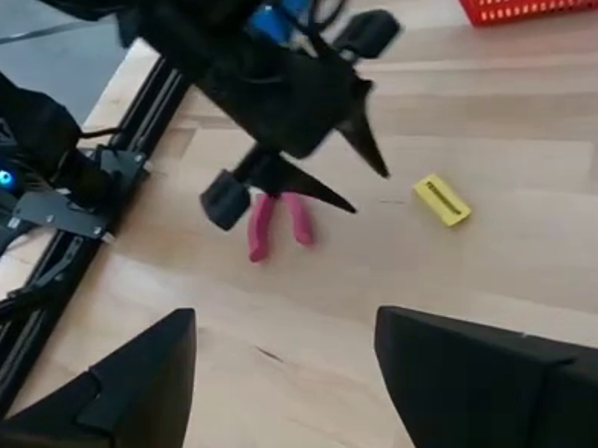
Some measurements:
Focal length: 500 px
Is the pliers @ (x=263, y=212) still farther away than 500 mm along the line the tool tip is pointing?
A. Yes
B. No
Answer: B.
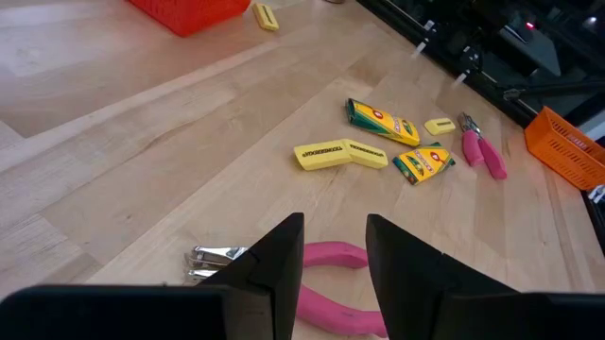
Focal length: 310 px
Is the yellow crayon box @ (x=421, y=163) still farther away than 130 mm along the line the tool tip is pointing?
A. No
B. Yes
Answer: B.
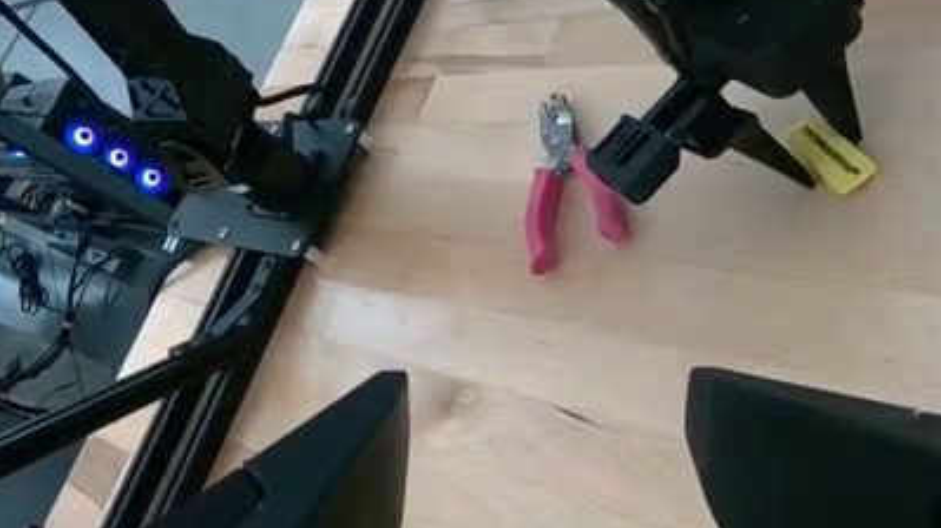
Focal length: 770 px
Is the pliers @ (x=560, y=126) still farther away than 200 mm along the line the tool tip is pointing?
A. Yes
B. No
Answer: A.
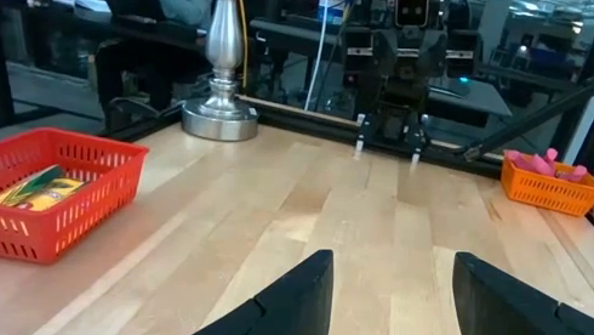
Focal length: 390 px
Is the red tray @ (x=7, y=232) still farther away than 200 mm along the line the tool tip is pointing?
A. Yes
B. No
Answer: B.
